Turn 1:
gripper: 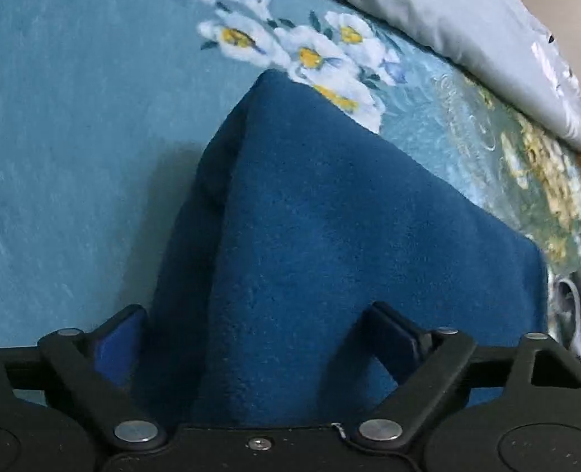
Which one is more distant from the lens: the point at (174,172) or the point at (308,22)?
the point at (308,22)
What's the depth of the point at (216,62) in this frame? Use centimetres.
around 24.0 centimeters
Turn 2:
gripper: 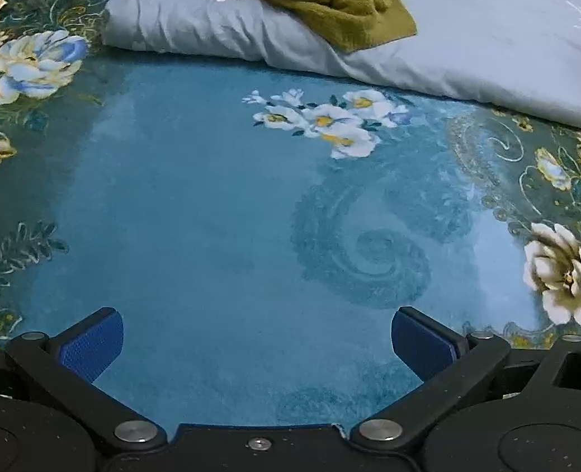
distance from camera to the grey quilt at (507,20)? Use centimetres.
around 75.0 centimeters
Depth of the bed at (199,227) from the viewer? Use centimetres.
around 44.7 centimeters
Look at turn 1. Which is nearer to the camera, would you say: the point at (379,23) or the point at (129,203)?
the point at (129,203)
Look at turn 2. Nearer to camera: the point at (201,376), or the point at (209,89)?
the point at (201,376)
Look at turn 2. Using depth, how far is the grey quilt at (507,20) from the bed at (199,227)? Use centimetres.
around 80.6 centimeters
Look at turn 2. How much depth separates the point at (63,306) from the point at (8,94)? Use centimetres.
around 13.3 centimeters
